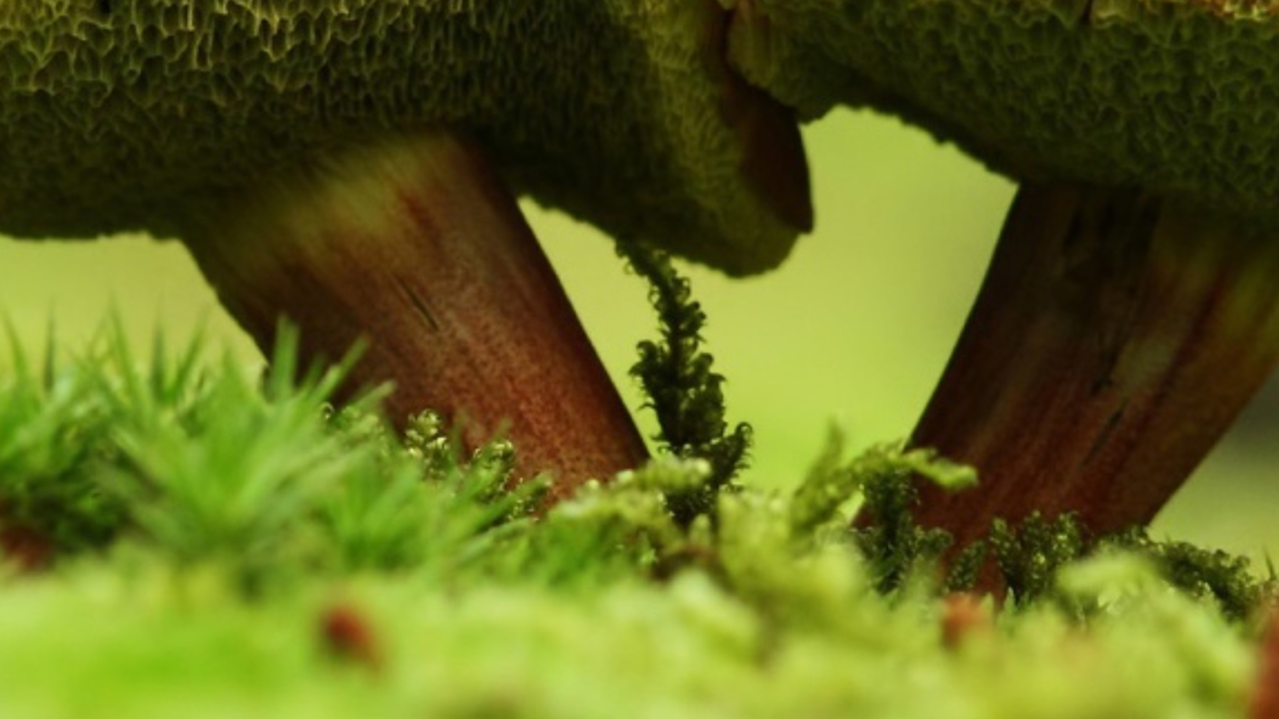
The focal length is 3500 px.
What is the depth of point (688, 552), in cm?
17.4
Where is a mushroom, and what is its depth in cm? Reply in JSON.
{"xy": [306, 56], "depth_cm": 18.4}
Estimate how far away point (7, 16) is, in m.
0.173
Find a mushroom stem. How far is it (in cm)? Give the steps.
Location: (425, 298)
Edges: (255, 188), (643, 443)
Span in pixels = √((643 - 255)² + (443 - 188)²) = 464 px
Real span ≈ 2.6 cm
Distance = focal length · real span / span in pixels = 3500 · 2.6 / 464 = 19.6 cm
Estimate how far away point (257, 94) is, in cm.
18.7
